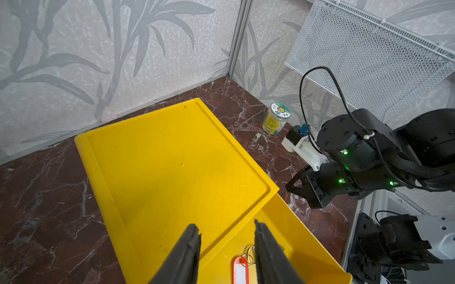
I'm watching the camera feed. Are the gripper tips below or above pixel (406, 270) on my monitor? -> above
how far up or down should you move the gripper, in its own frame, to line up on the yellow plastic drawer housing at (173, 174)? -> down: 3.7 cm
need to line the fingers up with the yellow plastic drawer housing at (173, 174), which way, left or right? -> left
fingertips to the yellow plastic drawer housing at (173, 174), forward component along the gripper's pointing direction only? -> about 10.0 cm
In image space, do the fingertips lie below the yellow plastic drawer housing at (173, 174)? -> yes
